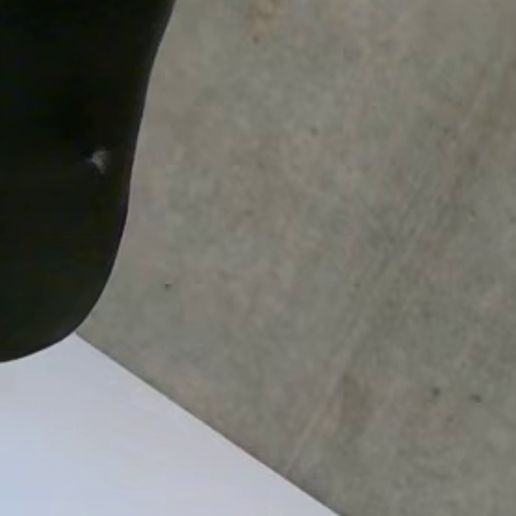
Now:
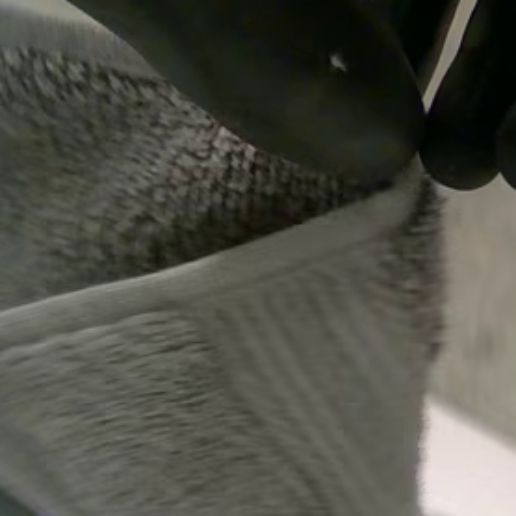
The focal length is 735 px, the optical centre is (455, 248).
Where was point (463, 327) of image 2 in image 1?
[476, 512]
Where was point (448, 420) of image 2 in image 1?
out of view
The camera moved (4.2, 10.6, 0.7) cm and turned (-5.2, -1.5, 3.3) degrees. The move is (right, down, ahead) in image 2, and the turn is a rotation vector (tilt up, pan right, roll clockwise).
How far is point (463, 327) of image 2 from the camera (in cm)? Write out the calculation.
Same point in image 1: (476, 512)
Lens distortion: small
With the camera's turn undone = (476, 512) rotated by (5.2, 1.5, -3.3) degrees = (507, 437)
Shift in y = 437 - 327 = 110 px
Pixels from centre = 437 - 248 = 189 px
Depth = (focal length · move down - pixels from centre · move ahead) / shift = (735 · 10.6 - 189 · 0.7) / 110 = (7791 - 132.3) / 110 = 7658.7 / 110 = 69.6 cm
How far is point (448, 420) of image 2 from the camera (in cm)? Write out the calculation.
Same point in image 1: out of view, so can't triangulate
Estimated depth ≈ 66.5 cm
